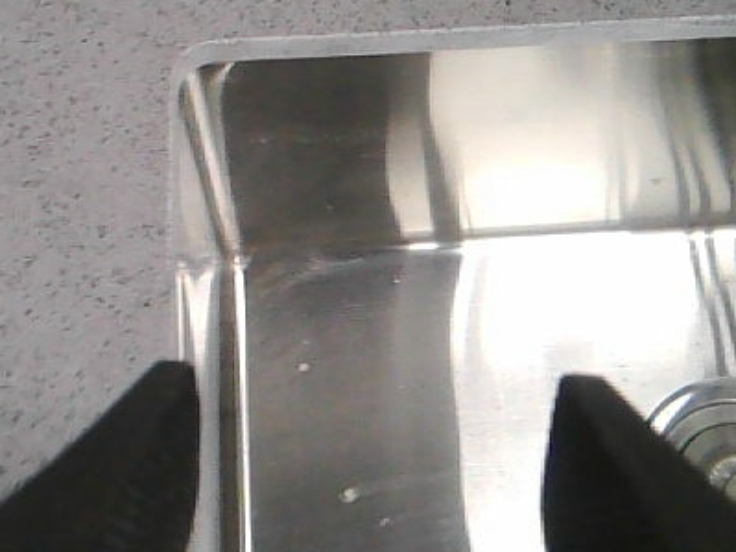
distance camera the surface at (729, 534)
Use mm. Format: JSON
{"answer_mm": 84}
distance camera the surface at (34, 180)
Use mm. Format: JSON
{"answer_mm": 337}
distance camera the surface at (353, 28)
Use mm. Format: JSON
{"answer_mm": 374}
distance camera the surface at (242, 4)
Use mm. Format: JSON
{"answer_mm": 375}
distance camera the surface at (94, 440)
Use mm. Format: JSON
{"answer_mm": 94}
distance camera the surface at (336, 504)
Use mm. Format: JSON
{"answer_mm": 494}
